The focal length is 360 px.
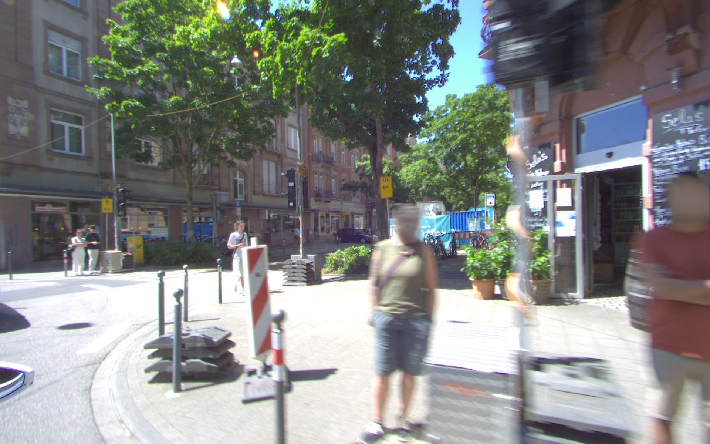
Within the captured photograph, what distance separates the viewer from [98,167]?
18691 millimetres

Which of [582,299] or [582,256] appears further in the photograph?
[582,256]

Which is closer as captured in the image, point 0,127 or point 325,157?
point 0,127

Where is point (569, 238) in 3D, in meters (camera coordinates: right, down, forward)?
(3.71, 0.17, 6.29)

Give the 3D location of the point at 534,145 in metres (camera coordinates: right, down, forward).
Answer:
(3.38, -1.50, 6.84)

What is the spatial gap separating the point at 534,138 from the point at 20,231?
65.7 ft

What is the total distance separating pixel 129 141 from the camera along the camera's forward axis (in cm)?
1612

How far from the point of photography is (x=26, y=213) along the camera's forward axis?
1592cm

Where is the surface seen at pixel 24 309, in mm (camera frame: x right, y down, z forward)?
(-6528, 1527, 7165)

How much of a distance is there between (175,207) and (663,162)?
23284 millimetres

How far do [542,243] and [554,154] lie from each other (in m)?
1.56

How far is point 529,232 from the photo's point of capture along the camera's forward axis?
5.94 metres

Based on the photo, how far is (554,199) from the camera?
6347mm

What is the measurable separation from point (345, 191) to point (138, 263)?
25.3m

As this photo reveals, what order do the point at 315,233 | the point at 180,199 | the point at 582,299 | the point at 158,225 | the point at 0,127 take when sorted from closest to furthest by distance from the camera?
the point at 582,299, the point at 0,127, the point at 180,199, the point at 158,225, the point at 315,233

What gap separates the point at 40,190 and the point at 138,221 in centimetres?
980

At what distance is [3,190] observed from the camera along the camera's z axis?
14.5m

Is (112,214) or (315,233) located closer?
(112,214)

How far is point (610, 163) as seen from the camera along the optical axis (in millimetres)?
5711

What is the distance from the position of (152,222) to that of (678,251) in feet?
92.4

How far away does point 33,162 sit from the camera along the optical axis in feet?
52.9

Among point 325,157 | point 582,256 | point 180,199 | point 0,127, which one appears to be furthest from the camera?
point 325,157

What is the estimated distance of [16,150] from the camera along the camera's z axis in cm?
1565
